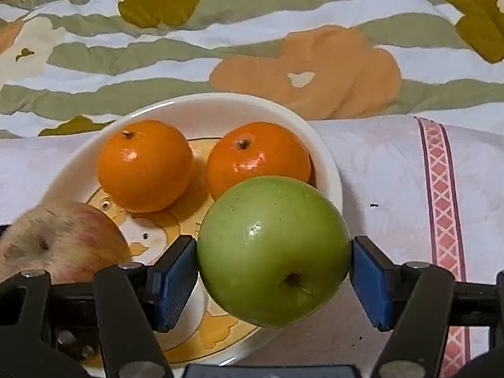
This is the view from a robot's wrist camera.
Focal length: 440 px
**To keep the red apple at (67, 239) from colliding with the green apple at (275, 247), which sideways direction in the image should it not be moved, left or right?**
Right

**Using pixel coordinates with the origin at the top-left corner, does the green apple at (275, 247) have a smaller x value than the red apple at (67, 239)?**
No

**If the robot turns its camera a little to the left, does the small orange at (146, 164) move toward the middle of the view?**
Yes

